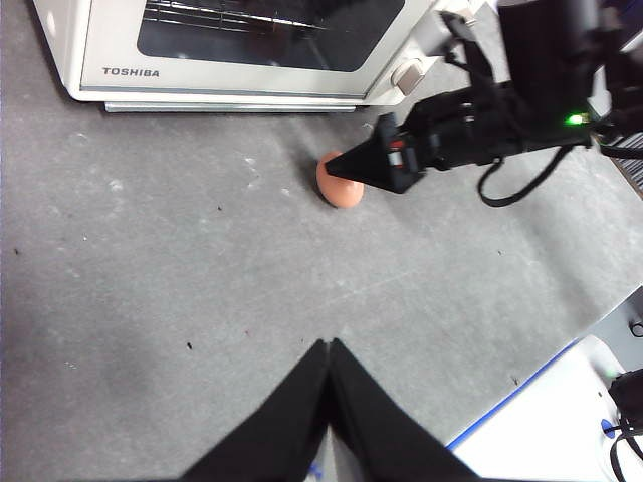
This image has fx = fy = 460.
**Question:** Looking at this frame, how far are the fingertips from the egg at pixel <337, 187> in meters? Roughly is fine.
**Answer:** 0.32m from the fingertips.

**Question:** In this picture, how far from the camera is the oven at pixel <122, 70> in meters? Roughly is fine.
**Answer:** I'd say 0.34m.

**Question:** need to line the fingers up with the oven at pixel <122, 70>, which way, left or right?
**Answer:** Left, judging by the image.

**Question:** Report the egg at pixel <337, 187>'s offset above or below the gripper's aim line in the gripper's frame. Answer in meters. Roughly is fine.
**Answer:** Go 0.03m down.

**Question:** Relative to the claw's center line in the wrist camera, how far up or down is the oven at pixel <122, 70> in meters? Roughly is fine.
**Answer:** 0.07m up.

